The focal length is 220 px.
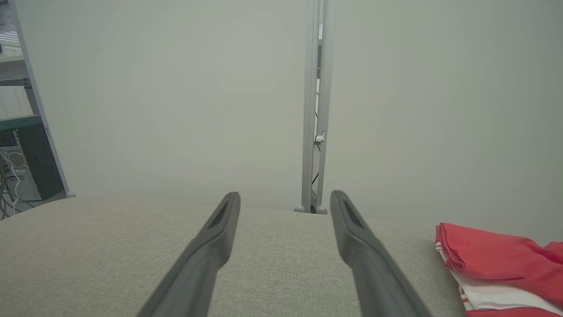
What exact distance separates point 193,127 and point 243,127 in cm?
17.3

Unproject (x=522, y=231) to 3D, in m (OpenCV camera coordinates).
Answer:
(0.744, 0.221, 0.644)

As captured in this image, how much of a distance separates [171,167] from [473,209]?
39.58 inches

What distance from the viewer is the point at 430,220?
2.278 ft

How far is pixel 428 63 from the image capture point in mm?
613

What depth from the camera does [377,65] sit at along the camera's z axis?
640 millimetres

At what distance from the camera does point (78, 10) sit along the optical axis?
72.4cm

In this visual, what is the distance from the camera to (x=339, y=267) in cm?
30.2

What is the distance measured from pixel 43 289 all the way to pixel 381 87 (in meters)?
0.794

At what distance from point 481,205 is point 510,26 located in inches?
19.02

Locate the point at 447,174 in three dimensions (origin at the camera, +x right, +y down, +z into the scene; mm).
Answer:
(494, 49, 660)

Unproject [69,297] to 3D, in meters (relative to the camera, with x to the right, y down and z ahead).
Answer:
(-0.262, 0.170, 0.254)

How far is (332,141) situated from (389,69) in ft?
0.807

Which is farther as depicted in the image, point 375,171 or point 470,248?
point 375,171

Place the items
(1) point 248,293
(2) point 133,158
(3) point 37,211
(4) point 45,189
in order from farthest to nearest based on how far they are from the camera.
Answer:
(4) point 45,189, (2) point 133,158, (3) point 37,211, (1) point 248,293

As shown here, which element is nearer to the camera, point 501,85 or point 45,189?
point 501,85

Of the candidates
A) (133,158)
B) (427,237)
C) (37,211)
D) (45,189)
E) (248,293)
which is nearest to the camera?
(248,293)

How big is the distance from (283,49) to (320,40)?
107 mm

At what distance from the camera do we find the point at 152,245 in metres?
0.357

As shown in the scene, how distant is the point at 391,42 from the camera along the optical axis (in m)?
0.621

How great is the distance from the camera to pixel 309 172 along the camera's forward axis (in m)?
0.742

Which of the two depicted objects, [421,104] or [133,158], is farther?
[133,158]

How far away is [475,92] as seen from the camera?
60.2 centimetres
